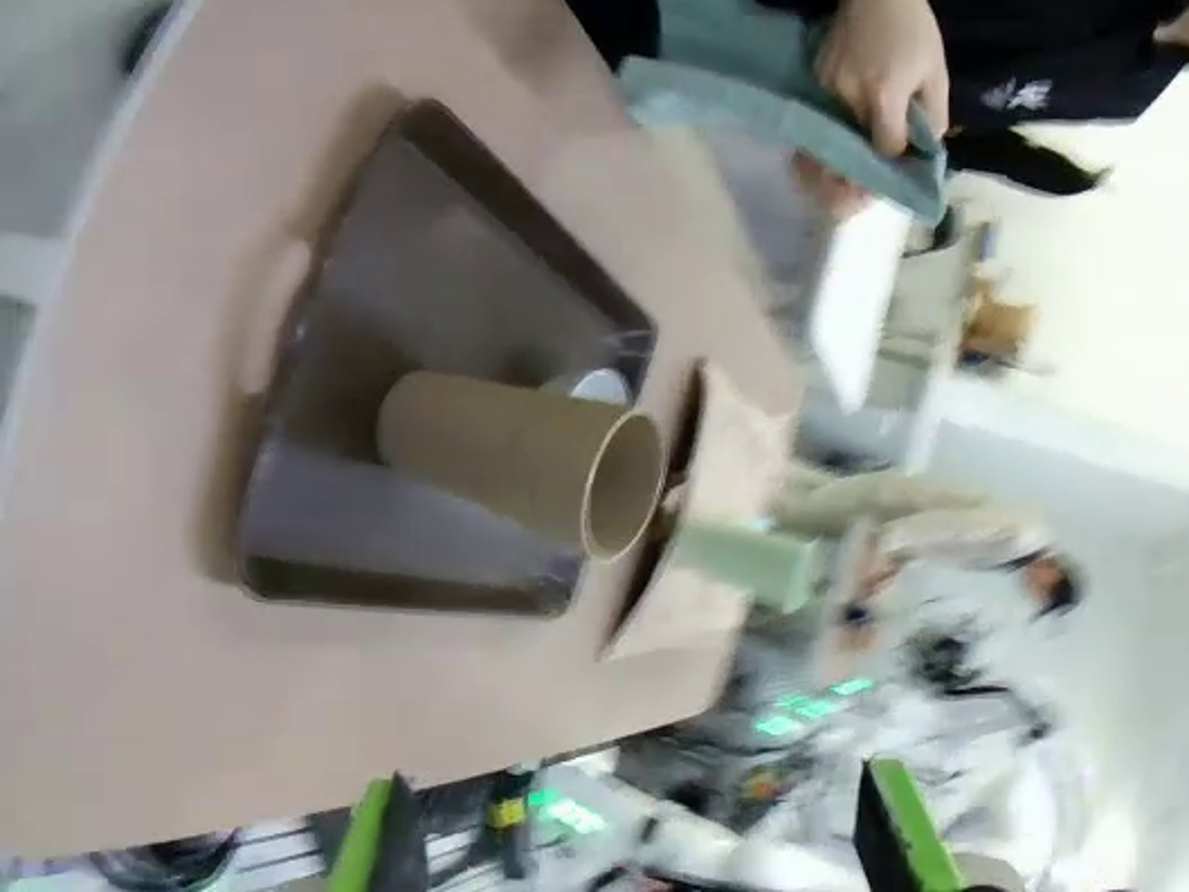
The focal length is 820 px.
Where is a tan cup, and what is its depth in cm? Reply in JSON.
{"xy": [572, 468], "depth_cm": 39.8}
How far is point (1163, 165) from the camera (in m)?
3.724
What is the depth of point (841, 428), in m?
4.241
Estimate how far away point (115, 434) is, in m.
0.302
